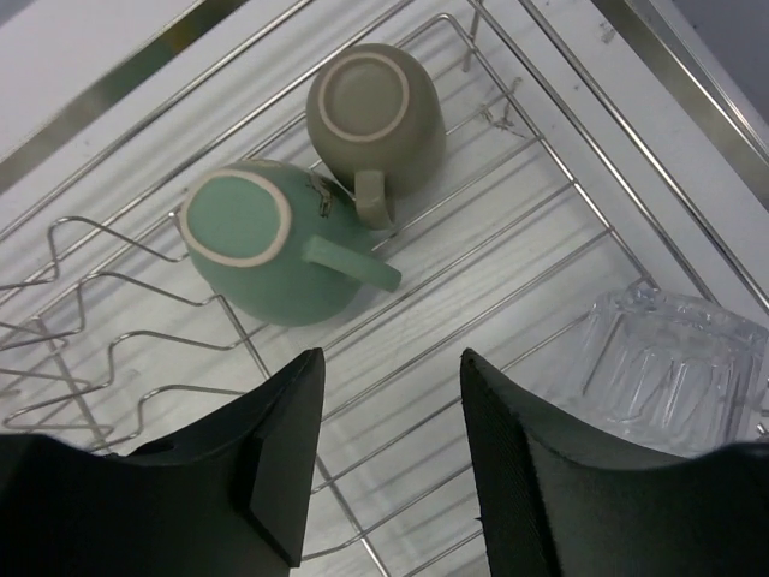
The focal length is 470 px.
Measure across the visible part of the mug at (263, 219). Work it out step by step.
Physical span ≈ 8.5 cm
Edges: (228, 166), (328, 317)
Apparent span = sqrt((328 - 228)^2 + (317 - 166)^2) = 181 px
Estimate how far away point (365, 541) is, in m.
0.267
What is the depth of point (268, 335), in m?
0.285
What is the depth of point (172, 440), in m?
0.079
